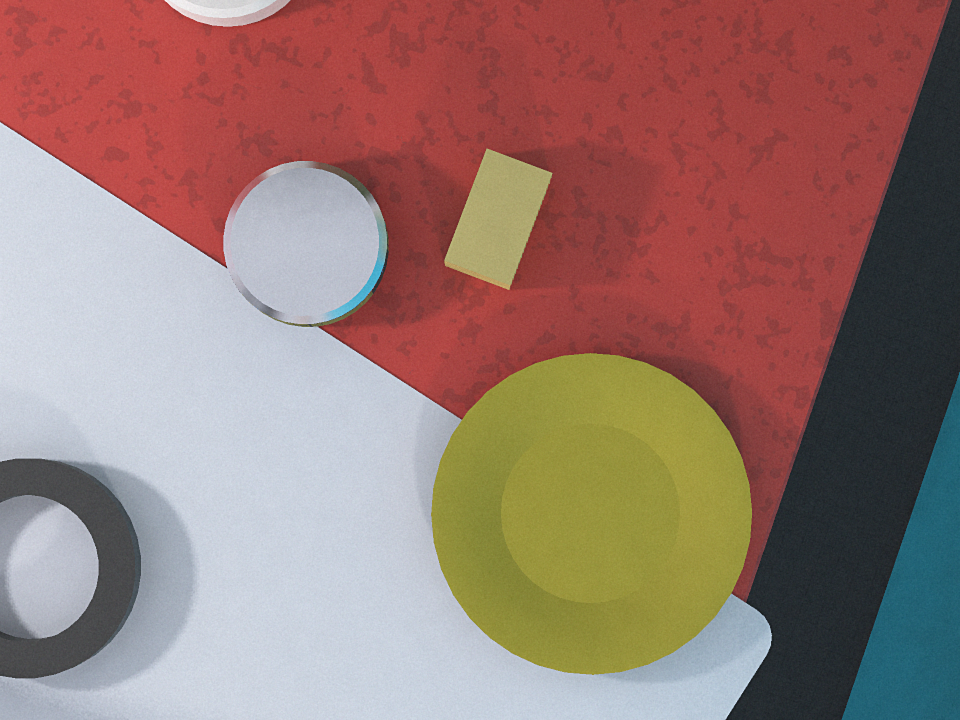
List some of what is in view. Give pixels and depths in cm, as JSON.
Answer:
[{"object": "can", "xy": [306, 243], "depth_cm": 139.2}, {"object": "plate", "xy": [591, 514], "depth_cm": 141.7}]

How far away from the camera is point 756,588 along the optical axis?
89.39 inches

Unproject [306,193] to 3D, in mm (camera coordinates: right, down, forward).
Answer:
(-90, -86, 1393)

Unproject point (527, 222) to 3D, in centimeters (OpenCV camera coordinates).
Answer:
(2.5, -7.1, 139.3)

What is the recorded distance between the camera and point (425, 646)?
4.653 ft

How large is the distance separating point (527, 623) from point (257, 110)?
0.307 meters

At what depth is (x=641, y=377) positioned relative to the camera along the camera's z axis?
1.408 metres

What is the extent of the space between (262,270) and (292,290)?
1.9 centimetres

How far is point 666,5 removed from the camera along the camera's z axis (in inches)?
56.46

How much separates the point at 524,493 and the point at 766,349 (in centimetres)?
14.9

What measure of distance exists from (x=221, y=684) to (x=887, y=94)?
471mm

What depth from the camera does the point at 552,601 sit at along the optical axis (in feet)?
4.638

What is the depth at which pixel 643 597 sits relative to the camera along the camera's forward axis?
1413 millimetres

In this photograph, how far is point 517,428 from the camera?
1.414 metres

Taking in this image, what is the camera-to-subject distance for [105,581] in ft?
4.579
